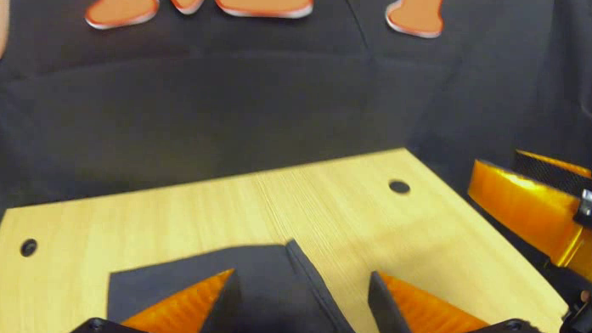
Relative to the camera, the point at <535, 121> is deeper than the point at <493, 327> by 53.4 centimetres.
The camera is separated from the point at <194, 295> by 12.0 centimetres.
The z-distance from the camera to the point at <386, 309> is 11.2 centimetres.
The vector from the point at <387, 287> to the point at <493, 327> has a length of 6.9 centimetres.
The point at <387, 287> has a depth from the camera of 12.9 centimetres.
